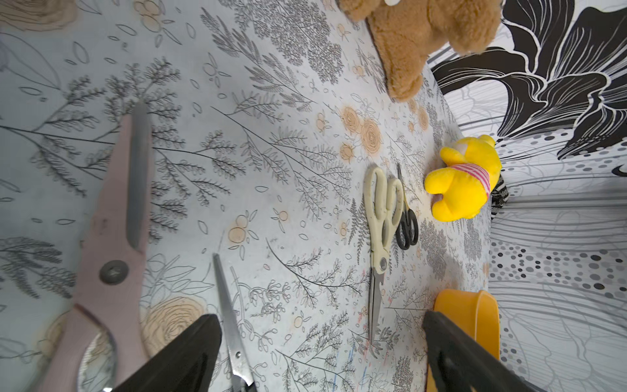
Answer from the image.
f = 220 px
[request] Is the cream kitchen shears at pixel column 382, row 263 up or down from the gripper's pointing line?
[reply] down
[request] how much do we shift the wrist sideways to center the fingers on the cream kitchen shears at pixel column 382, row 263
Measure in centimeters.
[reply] 8.1 cm to the right
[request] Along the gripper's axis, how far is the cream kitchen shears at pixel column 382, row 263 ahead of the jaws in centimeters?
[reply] 14.7 cm
